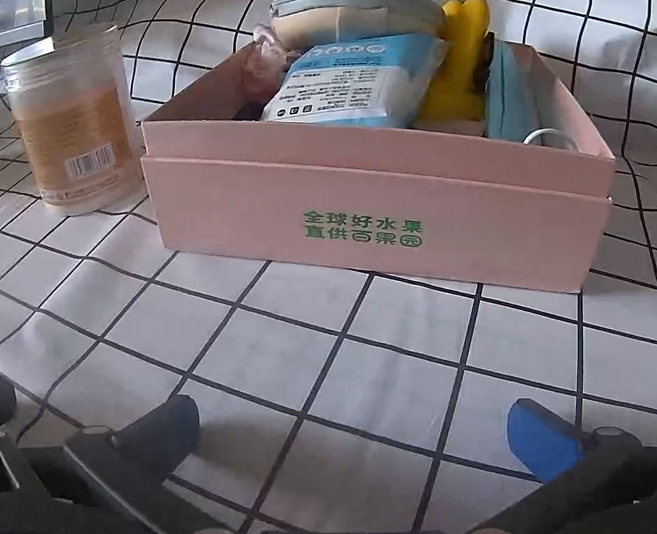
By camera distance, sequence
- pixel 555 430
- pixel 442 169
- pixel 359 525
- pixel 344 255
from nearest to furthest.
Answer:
pixel 555 430 → pixel 359 525 → pixel 442 169 → pixel 344 255

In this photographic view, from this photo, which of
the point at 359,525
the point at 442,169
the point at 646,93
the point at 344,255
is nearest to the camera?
the point at 359,525

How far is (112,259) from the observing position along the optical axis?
0.225 meters

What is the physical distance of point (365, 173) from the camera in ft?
0.583

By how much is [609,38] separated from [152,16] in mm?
389

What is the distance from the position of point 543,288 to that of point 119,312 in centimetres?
19.1

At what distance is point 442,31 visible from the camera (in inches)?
9.20

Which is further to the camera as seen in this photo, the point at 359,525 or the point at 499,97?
the point at 499,97

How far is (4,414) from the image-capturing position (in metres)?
0.146

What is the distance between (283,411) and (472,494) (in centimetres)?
7.0

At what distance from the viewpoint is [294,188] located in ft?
0.617

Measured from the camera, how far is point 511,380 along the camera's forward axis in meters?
0.164

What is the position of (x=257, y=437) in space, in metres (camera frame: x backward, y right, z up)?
(-0.152, -0.025, -0.057)

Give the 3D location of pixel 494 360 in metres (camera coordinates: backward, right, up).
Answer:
(-0.172, 0.064, -0.036)

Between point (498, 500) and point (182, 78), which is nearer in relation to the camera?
point (498, 500)

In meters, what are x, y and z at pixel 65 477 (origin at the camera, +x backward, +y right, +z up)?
(-0.070, -0.049, -0.037)

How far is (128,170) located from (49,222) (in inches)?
2.38

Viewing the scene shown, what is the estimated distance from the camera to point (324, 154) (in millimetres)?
177

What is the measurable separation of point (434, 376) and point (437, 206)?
0.215ft

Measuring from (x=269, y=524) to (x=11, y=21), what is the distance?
19.30 inches

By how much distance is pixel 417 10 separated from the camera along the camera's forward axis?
22.3 cm

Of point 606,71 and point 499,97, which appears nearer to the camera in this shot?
point 499,97

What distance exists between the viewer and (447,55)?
0.769ft
